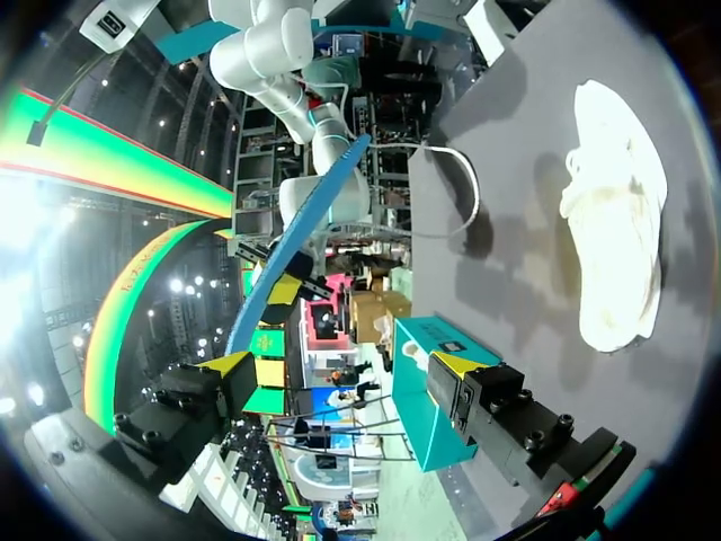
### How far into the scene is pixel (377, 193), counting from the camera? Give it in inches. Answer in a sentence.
Measured from the camera, pixel (377, 193) is 94.1 inches away.

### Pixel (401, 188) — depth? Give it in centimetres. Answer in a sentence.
Pixel (401, 188) sits 249.4 centimetres from the camera.

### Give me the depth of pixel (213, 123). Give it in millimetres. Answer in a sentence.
The range from the camera to pixel (213, 123) is 4790 millimetres.

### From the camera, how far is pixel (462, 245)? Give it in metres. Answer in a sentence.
The distance from the camera to pixel (462, 245) is 0.563 metres.

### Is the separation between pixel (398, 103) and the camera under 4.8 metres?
Yes

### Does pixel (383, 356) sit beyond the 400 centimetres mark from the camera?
No

